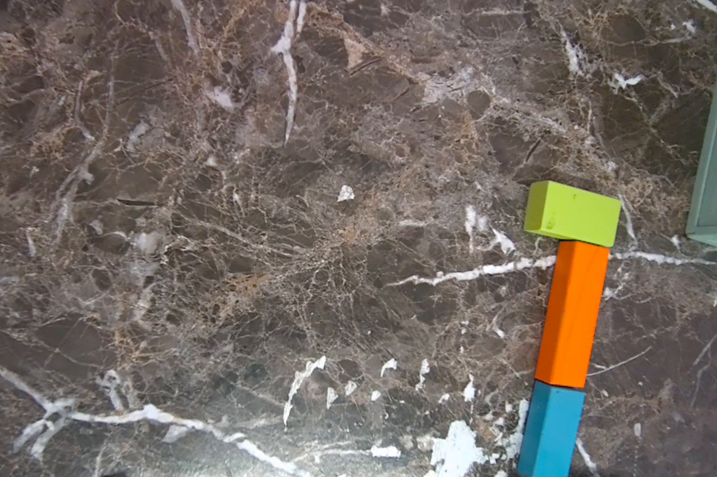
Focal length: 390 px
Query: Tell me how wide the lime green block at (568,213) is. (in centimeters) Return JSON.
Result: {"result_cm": 3.1}
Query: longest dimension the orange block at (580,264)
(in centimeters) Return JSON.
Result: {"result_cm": 8.9}
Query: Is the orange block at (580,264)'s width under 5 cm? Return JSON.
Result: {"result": true}
